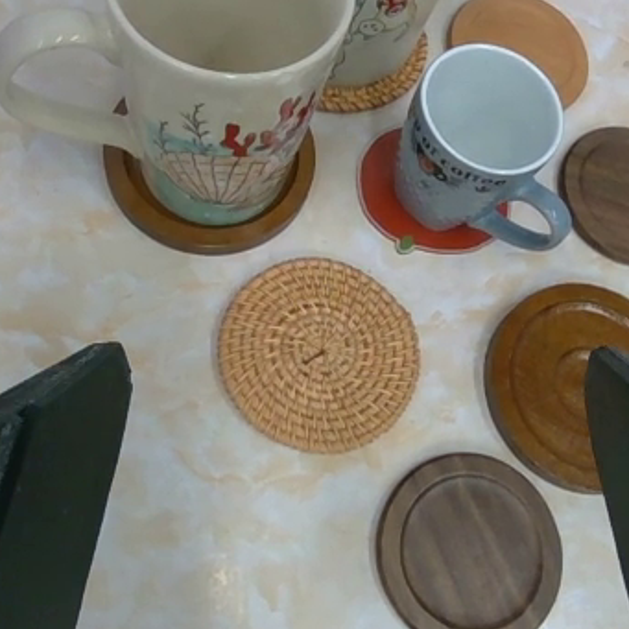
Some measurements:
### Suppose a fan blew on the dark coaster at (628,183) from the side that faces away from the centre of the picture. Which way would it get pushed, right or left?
left

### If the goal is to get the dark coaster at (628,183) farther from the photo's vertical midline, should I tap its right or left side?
left

